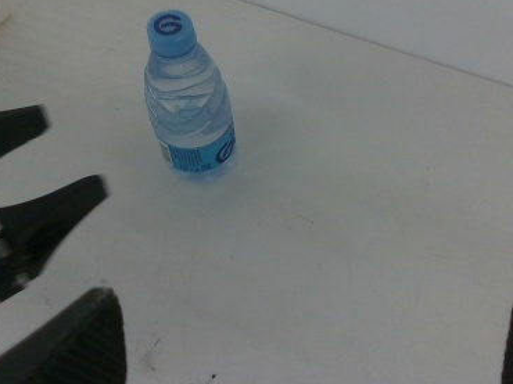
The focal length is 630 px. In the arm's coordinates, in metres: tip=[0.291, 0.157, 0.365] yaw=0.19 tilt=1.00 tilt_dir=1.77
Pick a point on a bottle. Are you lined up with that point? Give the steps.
Bottle: pixel (189, 96)
Where the gripper would land, going straight down: below the image
Gap right in the image ≈ -0.075 m
Gap up in the image ≈ 0.276 m
Image right, in the arm's axes = (cos(yaw), sin(yaw)) = (cos(0.19), sin(0.19)) = (0.982, 0.189)
Image up, in the arm's axes = (-sin(yaw), cos(yaw)) = (-0.189, 0.982)
Move = gap right × image right + gap up × image up = -0.075 × (0.982, 0.189) + 0.276 × (-0.189, 0.982) = (-0.126, 0.257) m
Target = tip + move = (0.291, 0.157) + (-0.126, 0.257) = (0.165, 0.414) m
Length of the move = √((-0.126)² + 0.257²) = 0.286 m
Lined up (within 0.02 m)? 0.286 ≥ 0.02, so no
